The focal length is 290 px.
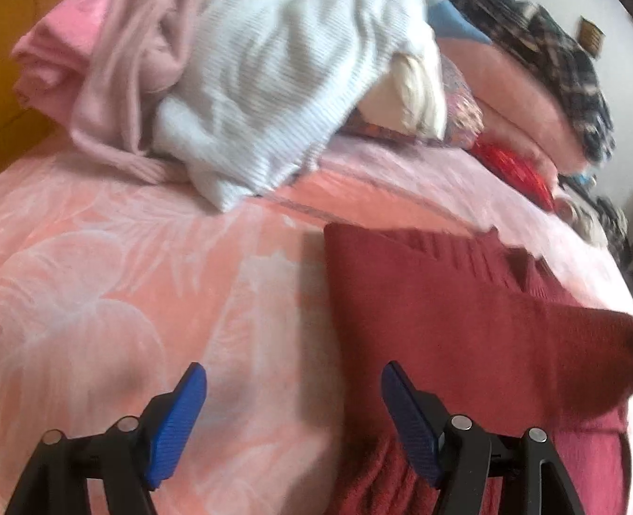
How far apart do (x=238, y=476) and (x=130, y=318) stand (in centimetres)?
13.0

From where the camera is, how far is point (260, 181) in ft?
0.870

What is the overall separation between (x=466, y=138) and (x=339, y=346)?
1.327 feet

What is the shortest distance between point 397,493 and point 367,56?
14.46 inches

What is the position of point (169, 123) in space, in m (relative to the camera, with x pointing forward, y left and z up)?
(0.261, 0.156, 0.152)

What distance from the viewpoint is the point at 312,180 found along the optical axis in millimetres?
337

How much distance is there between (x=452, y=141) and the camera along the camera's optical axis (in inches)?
16.18

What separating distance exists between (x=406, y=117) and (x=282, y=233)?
0.226 m

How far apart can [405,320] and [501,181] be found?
0.568 m

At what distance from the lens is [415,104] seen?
0.311 meters

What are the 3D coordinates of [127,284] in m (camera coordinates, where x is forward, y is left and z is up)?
(0.188, 0.146, -0.017)

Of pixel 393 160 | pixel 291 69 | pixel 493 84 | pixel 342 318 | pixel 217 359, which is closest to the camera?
pixel 217 359

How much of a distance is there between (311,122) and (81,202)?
0.259m

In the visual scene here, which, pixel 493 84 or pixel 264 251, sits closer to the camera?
pixel 264 251

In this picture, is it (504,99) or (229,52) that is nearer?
(229,52)

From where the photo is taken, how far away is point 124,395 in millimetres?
132

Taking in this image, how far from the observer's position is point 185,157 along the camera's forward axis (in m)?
0.255

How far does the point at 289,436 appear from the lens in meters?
0.143

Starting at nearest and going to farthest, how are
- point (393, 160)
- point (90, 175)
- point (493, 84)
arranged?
point (90, 175) < point (393, 160) < point (493, 84)

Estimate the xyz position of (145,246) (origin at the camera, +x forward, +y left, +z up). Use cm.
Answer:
(21.8, 14.7, 1.2)

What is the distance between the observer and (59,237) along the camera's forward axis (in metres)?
0.199

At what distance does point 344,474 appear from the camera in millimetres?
128

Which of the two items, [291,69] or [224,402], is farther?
[291,69]
